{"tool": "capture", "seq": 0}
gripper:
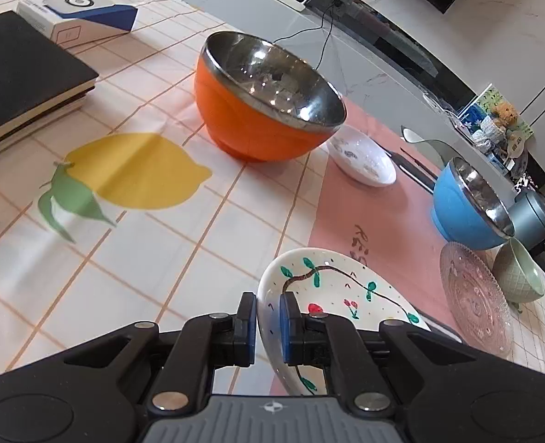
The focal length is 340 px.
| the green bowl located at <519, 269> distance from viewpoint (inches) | 13.7 |
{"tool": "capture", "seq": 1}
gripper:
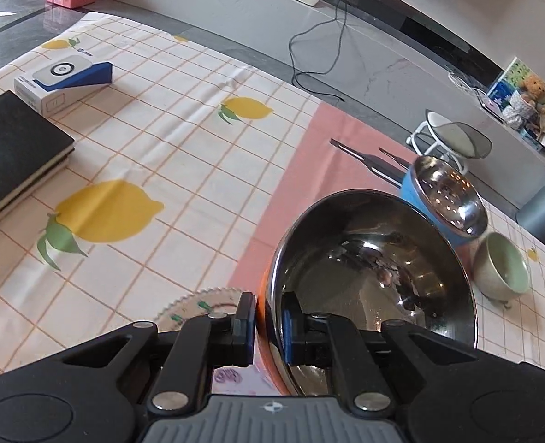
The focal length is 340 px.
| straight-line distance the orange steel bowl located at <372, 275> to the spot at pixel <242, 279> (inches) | 5.4 |
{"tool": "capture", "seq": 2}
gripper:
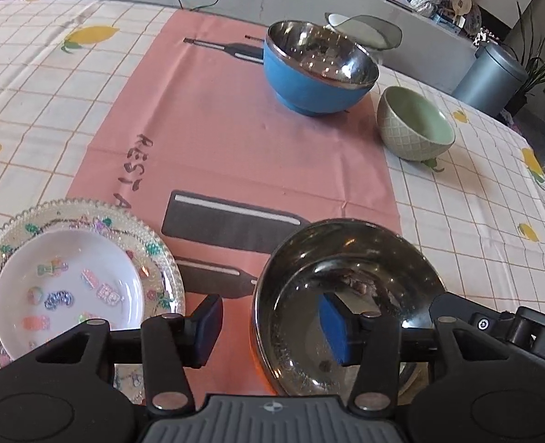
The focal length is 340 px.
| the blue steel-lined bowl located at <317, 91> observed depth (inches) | 12.1 |
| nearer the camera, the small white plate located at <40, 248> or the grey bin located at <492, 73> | small white plate |
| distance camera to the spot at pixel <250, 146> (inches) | 12.2 |
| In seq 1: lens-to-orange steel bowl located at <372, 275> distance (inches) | 7.6 |
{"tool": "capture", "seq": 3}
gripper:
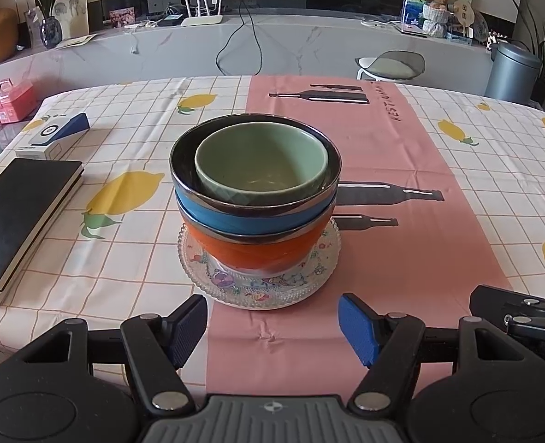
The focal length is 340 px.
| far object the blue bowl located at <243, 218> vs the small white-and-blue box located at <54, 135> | small white-and-blue box |
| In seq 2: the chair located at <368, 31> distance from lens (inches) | 43.8 |
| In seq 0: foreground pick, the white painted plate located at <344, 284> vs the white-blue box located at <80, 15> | white painted plate |
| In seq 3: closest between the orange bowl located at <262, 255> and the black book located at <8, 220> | orange bowl |
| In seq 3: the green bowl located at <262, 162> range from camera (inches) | 11.0 |
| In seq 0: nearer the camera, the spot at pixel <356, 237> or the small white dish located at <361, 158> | spot at pixel <356, 237> |
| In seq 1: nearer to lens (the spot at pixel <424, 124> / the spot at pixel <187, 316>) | spot at pixel <187, 316> |
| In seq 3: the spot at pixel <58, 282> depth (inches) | 11.4 |
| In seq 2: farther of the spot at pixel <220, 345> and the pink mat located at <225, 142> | pink mat located at <225, 142> |
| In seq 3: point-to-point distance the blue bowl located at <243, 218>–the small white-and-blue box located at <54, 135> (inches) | 15.9 |
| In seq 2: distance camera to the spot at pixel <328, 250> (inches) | 7.7 |
